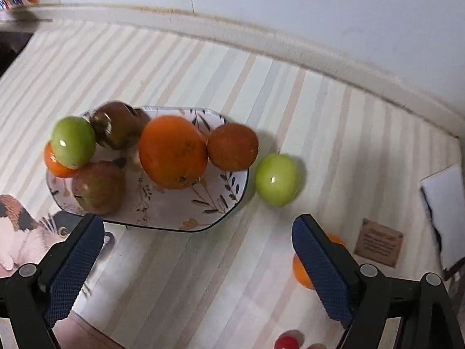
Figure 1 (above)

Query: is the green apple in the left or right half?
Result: left
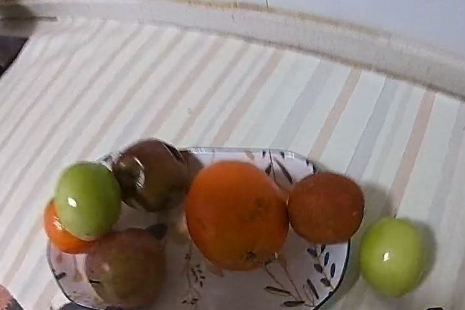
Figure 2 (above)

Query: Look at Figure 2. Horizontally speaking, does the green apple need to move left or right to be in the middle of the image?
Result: right
